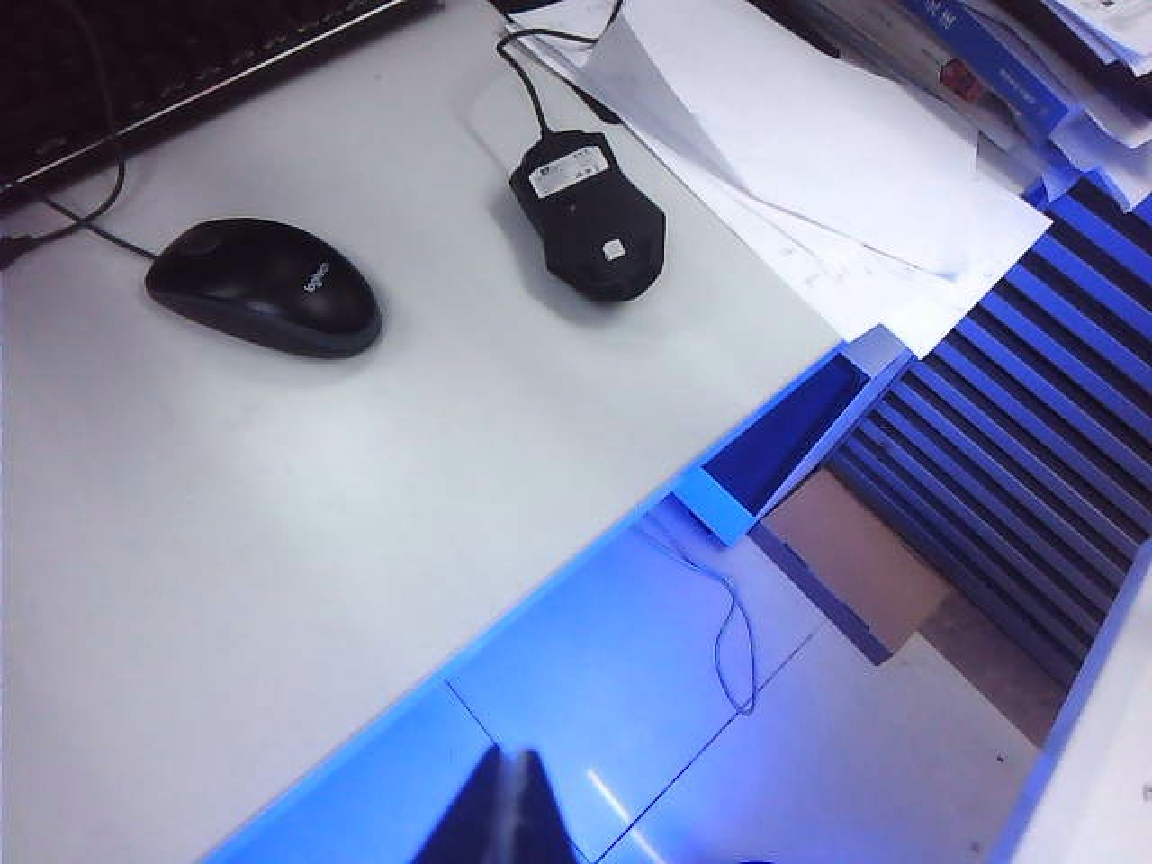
Taking its longest dimension, the mouse at (265, 283) measures about 10.6 centimeters.
The mouse at (265, 283) sits 38.5 centimeters from the camera.
From the image, the width of the mouse at (265, 283) is estimated at 6.1 centimeters.
